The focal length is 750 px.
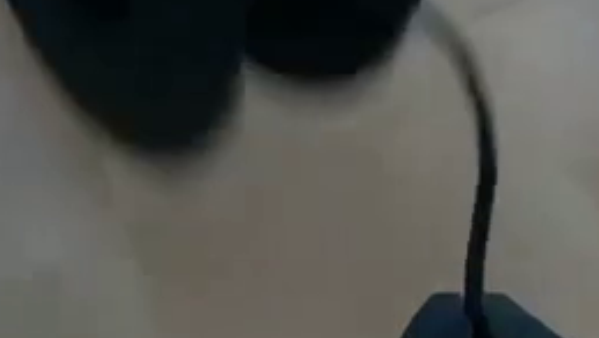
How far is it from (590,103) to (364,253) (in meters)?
0.091

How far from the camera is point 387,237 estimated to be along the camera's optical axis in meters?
0.219

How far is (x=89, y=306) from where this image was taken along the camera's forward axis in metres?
0.225

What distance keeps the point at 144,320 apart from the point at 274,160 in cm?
6.5

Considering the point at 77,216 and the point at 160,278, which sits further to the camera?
the point at 77,216

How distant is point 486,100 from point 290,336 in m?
0.103

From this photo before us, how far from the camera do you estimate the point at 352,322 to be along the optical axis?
20.2 cm

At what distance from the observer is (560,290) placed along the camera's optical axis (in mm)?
194

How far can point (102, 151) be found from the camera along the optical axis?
10.58 inches

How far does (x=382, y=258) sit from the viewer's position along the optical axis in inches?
8.42

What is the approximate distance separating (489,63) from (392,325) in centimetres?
10.7

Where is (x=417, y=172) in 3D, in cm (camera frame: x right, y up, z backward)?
(3.7, -0.1, -23.3)

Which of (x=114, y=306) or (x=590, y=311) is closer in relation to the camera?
(x=590, y=311)

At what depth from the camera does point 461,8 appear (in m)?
0.283

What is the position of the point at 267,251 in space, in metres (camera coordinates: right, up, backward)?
(-0.009, -0.024, -0.224)

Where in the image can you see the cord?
(484, 177)

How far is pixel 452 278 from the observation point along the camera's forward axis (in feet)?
0.669

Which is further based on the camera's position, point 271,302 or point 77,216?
point 77,216
